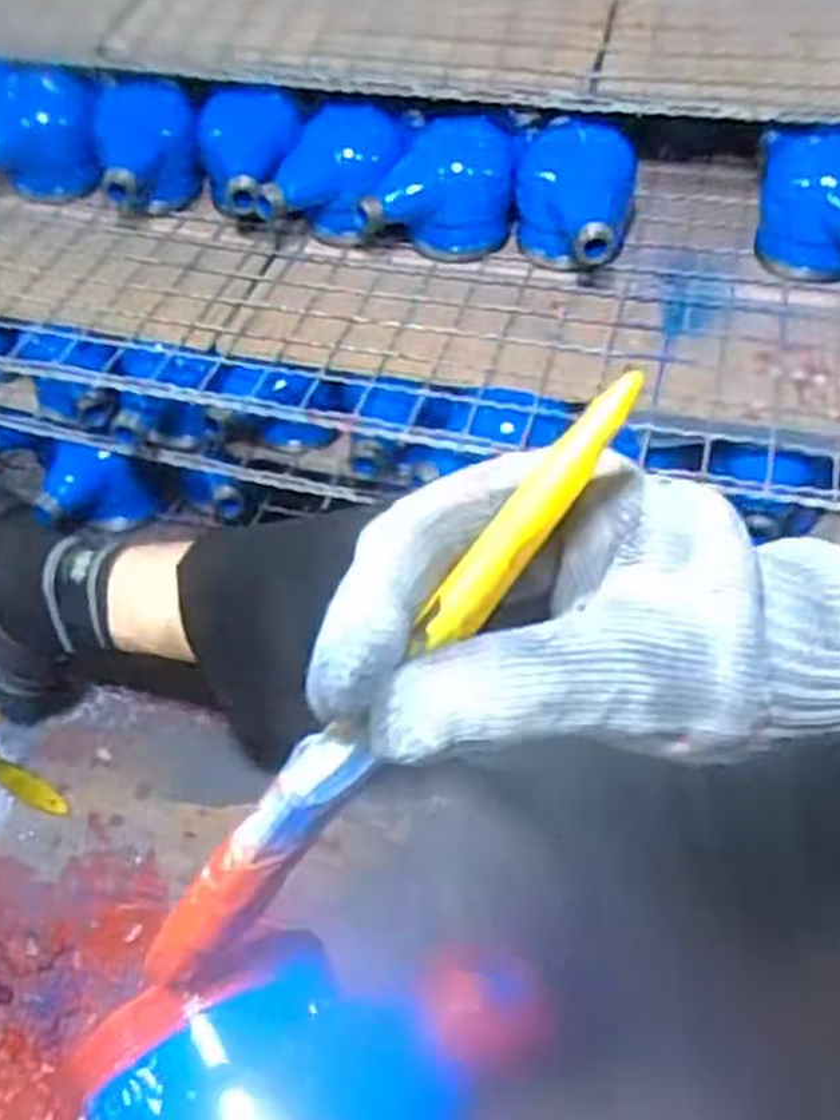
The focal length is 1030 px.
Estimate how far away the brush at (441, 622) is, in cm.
22.6
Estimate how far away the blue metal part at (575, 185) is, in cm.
72.9
